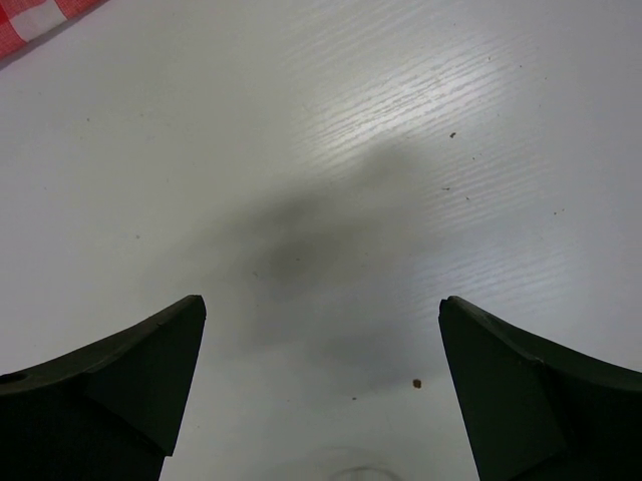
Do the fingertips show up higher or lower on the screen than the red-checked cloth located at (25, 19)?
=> lower
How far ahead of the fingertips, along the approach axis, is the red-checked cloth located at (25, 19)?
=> 15.3 centimetres
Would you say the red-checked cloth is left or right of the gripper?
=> left
